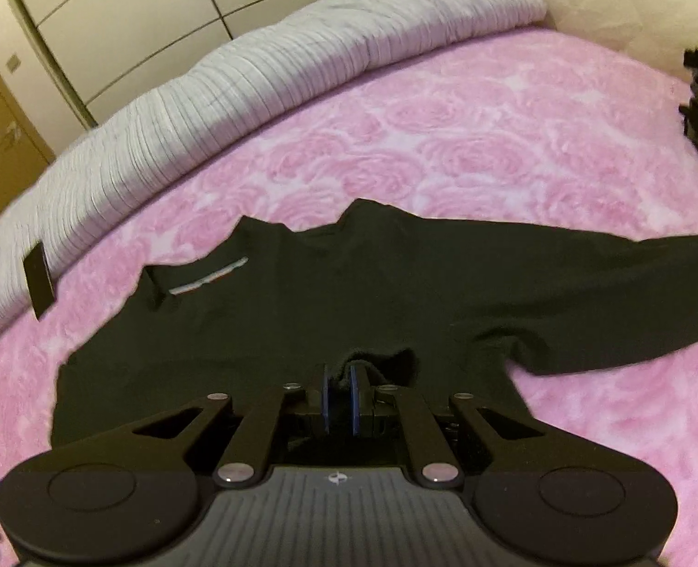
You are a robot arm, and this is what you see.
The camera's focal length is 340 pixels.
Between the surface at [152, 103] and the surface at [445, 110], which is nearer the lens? surface at [445, 110]
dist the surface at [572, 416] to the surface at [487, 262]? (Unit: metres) 0.135
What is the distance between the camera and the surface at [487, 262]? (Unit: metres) 0.261
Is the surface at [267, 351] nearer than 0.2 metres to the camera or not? No.
